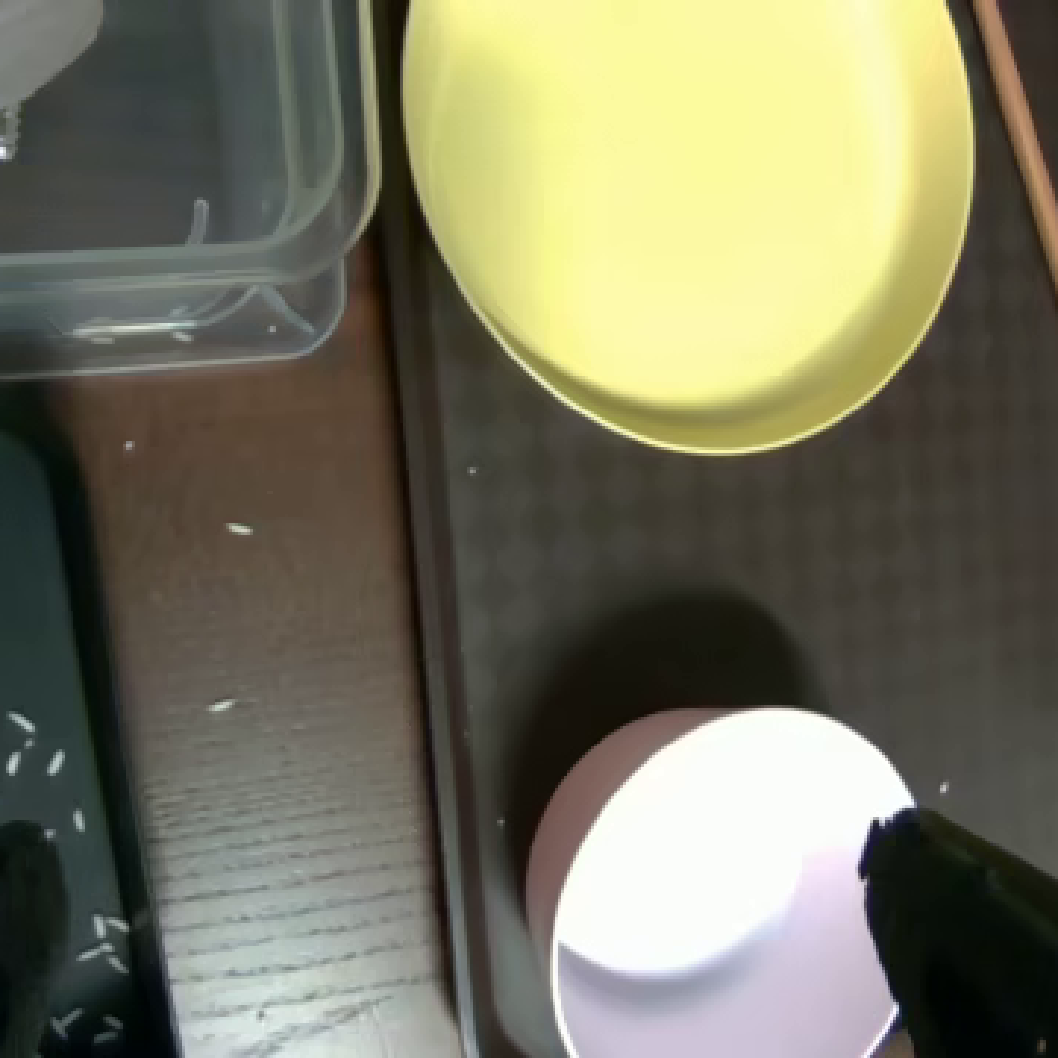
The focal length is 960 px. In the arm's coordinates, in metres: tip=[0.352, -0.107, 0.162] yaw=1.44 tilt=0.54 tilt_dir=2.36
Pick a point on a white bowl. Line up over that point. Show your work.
White bowl: at (695, 883)
Going straight down, the gripper lands at: (238, 635)
Offset right in the picture: about 0.132 m
Offset up in the picture: about -0.078 m
Picture right, in the arm's axes = (cos(yaw), sin(yaw)) = (cos(1.44), sin(1.44)) = (0.130, 0.991)
Picture up, in the arm's axes = (-sin(yaw), cos(yaw)) = (-0.991, 0.130)
Move = offset right * picture right + offset up * picture up = 0.132 * (0.130, 0.991) + (-0.078) * (-0.991, 0.130) = (0.094, 0.121) m
Goal = tip + move = (0.352, -0.107) + (0.094, 0.121) = (0.446, 0.014) m
Distance to move = sqrt(0.094^2 + 0.121^2) = 0.153 m
Lined up before the move (within 0.02 m)? 0.153 >= 0.02, so no
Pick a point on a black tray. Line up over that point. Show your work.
Black tray: at (891, 574)
Going straight down, the gripper lands at: (238, 635)
Offset right in the picture: about 0.216 m
Offset up in the picture: about 0.012 m
Picture right, in the arm's axes = (cos(yaw), sin(yaw)) = (cos(1.44), sin(1.44)) = (0.130, 0.991)
Picture up, in the arm's axes = (-sin(yaw), cos(yaw)) = (-0.991, 0.130)
Move = offset right * picture right + offset up * picture up = 0.216 * (0.130, 0.991) + 0.012 * (-0.991, 0.130) = (0.016, 0.216) m
Goal = tip + move = (0.352, -0.107) + (0.016, 0.216) = (0.368, 0.109) m
Distance to move = sqrt(0.016^2 + 0.216^2) = 0.217 m
Lined up before the move (within 0.02 m)? 0.217 >= 0.02, so no
